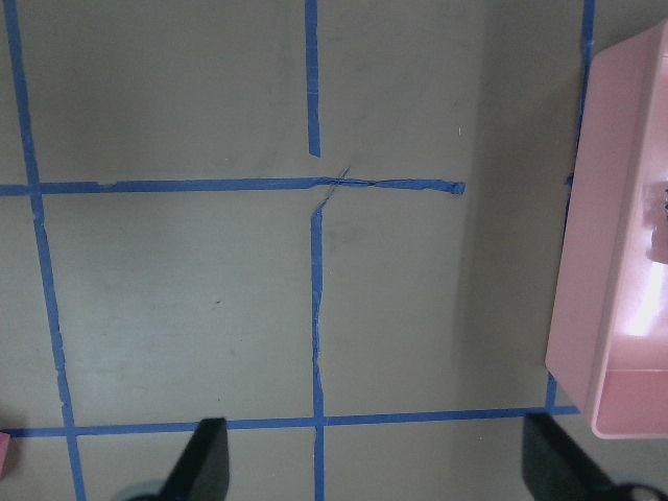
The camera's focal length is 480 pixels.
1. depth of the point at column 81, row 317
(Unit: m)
Around 0.444 meters.
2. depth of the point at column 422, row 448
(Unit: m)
Around 0.493 meters.
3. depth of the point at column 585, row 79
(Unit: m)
Around 0.417 meters.
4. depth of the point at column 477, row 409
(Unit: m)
Around 0.487 meters.
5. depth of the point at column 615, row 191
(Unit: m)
Around 0.369 meters.
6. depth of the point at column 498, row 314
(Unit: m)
Around 0.464 meters.
